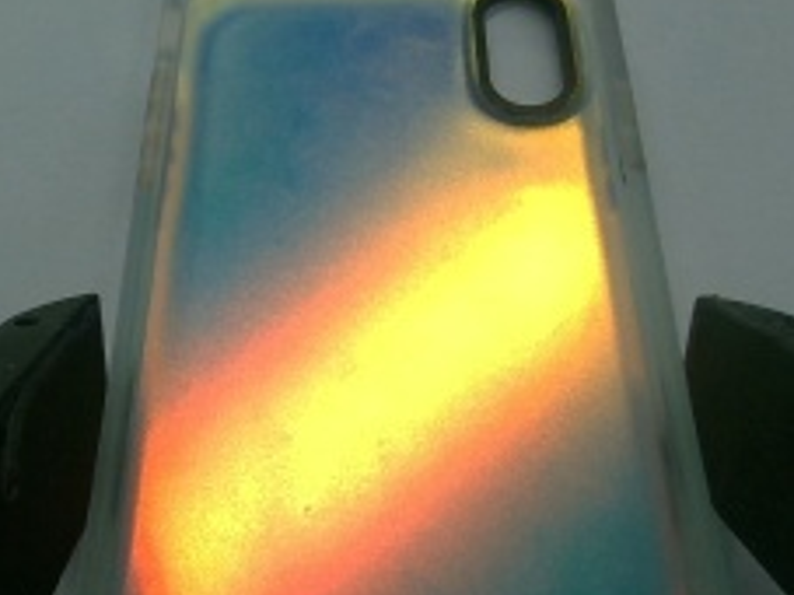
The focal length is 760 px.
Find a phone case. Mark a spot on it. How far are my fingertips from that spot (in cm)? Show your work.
Where the fingertips would meet: at (382, 346), depth ≈ 11.2 cm
Phone case: at (400, 565), depth ≈ 8.2 cm
Forward = object depth - fingertip depth = 8.2 - 11.2 = -3.0 cm
Right of the fingertips ≈ -0.1 cm
Down from the fingertips ≈ 2.3 cm
Total distance = √(forward² + right² + down²) = √((-3.0)² + (-0.1)² + 2.3²) = 3.8 cm
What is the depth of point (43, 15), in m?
0.137
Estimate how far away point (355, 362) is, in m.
0.093
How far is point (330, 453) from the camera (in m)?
0.088
